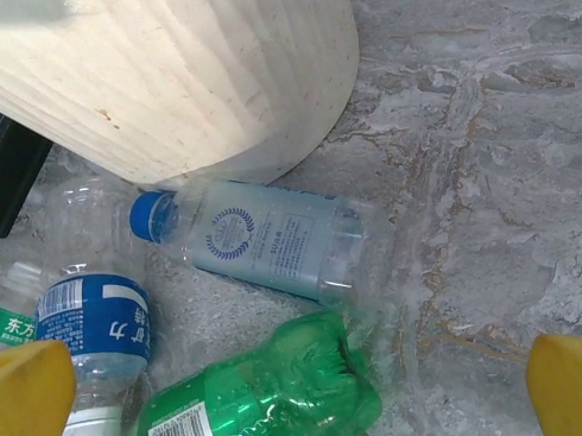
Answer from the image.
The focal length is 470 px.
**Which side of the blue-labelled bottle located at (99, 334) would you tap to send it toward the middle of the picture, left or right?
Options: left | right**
left

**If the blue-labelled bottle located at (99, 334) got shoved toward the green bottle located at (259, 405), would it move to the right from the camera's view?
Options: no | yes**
yes

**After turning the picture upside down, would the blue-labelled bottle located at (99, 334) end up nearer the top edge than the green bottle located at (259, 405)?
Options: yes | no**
no

